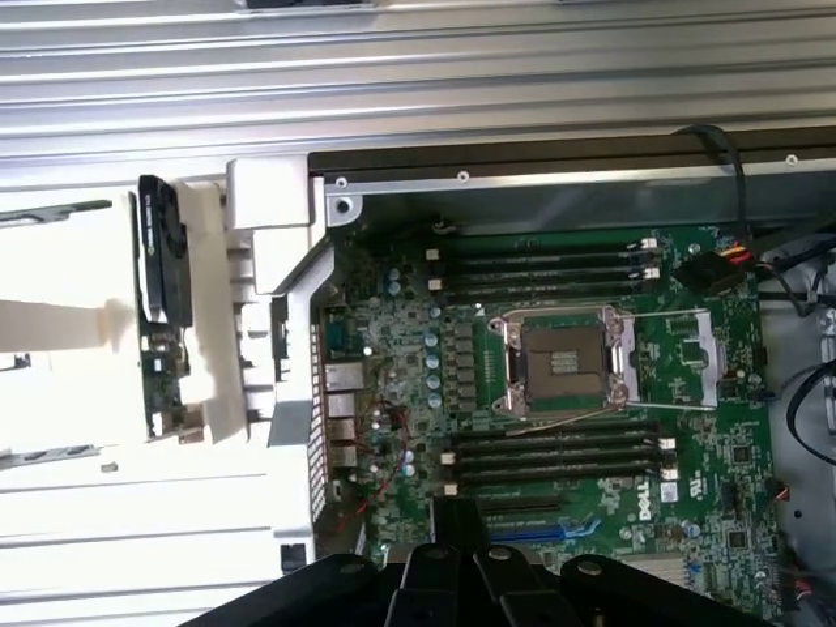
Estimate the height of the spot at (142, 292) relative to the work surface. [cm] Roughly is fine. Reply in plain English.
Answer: It's 8 cm up.
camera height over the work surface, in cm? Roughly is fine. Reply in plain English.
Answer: The camera is at 37 cm.
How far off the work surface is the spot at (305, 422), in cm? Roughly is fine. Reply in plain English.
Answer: It's 16 cm up.
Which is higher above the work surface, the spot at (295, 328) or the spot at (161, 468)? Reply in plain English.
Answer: It's the spot at (295, 328).
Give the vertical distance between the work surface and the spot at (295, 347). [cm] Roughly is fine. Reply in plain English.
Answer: It's 15 cm up.
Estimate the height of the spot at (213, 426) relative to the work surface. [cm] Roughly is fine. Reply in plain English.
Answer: Its height is 3 cm.
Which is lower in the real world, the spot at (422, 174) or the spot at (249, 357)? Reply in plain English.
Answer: It's the spot at (249, 357).
